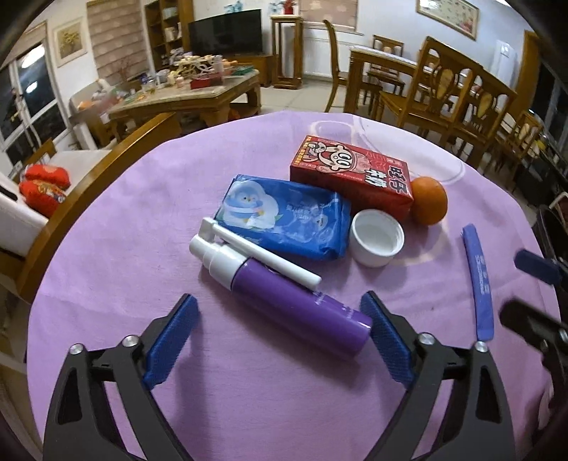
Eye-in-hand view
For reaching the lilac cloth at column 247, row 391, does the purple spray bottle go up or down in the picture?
Down.
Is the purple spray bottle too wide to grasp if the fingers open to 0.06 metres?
No.
